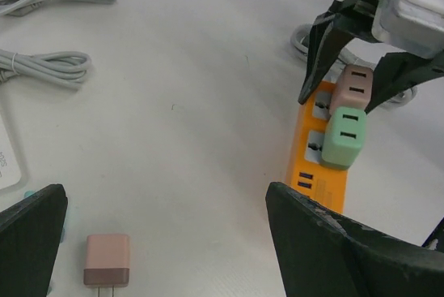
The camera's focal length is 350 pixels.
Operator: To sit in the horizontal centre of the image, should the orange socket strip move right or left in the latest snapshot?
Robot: left
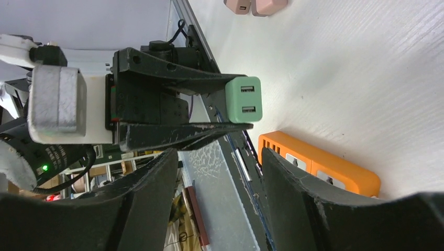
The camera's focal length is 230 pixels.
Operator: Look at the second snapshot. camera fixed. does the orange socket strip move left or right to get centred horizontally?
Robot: left
